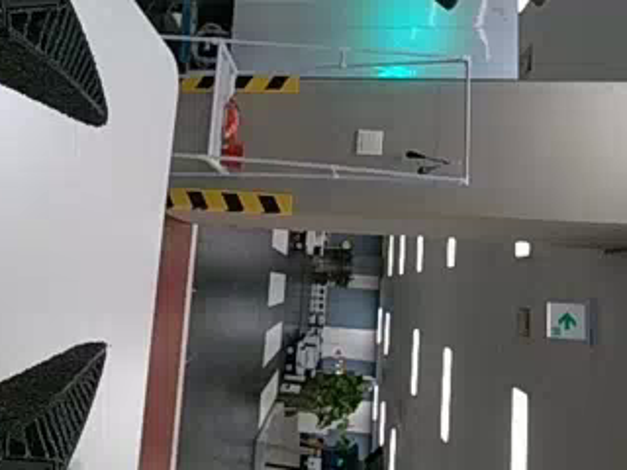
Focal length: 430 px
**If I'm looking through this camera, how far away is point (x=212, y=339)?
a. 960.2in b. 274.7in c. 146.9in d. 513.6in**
c. 146.9in

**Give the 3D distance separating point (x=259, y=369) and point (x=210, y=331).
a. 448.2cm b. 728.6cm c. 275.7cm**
c. 275.7cm

